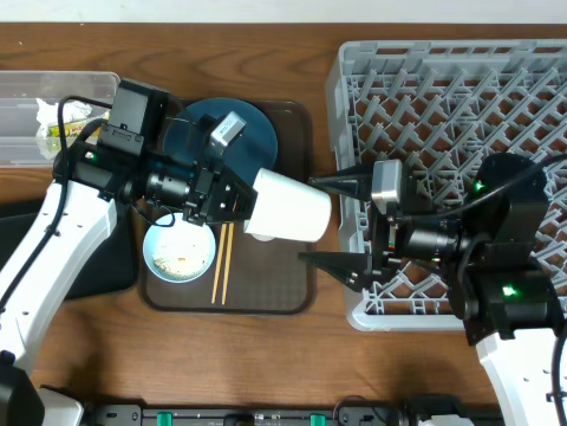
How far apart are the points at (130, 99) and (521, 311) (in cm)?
42.5
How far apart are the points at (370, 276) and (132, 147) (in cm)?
27.8
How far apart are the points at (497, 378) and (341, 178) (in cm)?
24.5
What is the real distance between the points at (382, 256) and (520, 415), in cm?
17.7
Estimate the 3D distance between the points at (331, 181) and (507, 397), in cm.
26.8
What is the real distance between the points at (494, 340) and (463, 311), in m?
0.035
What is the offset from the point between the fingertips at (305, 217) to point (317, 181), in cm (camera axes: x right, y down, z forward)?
1.6, -4.0, 1.4
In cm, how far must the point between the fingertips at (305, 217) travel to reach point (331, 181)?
5.1
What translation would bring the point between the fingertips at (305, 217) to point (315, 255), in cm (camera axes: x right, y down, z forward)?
0.4, 3.9, -3.6
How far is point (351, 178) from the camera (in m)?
0.595
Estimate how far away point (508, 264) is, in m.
0.525
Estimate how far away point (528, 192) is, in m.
0.476
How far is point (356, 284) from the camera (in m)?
0.571
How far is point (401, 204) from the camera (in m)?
0.559
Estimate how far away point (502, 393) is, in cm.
48.2
